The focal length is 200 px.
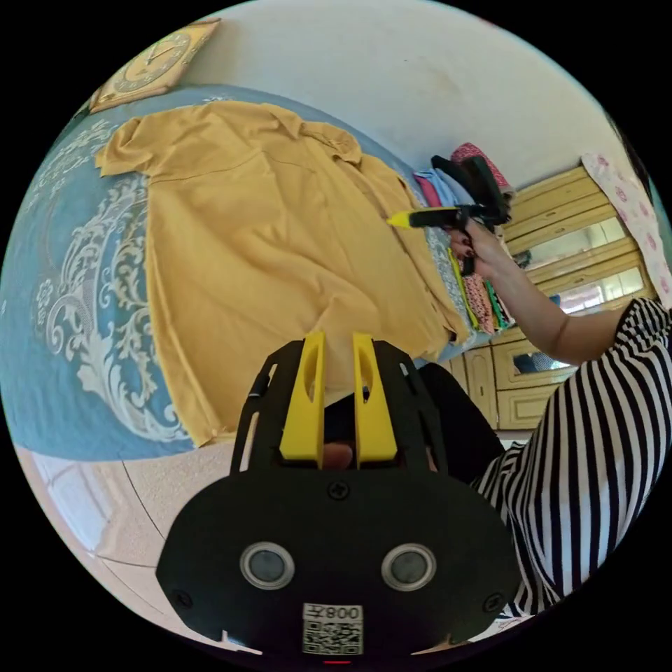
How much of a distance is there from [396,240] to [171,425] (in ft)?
1.859

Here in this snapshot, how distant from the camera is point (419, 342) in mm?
371

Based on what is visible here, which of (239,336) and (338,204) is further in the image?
(338,204)

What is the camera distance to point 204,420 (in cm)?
17.1

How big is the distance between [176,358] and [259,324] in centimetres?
10.6

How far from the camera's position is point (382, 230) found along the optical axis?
16.89 inches

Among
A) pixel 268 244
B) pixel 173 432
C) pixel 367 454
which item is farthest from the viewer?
pixel 268 244

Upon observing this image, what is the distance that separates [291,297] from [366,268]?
17.7cm

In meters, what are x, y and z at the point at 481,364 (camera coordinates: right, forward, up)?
(1.326, 1.538, -0.197)

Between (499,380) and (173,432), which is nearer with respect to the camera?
(173,432)

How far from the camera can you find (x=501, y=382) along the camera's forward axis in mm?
1367

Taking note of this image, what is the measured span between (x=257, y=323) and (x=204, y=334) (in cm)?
6.6

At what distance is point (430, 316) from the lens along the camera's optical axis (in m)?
0.454

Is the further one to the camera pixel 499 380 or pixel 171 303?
pixel 499 380

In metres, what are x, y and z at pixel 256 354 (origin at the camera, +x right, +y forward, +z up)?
(-0.098, 0.223, -0.014)

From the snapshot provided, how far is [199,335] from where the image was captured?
0.604 feet

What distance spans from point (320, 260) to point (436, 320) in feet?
1.092

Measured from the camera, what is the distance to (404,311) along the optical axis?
0.387 metres

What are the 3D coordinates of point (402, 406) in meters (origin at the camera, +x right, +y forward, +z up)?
(0.027, 0.077, -0.026)

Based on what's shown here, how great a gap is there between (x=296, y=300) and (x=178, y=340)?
0.511 feet

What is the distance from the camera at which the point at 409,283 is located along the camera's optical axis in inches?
17.11

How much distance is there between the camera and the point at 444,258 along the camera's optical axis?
2.140 feet

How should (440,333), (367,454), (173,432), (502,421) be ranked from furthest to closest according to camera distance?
(502,421), (440,333), (173,432), (367,454)
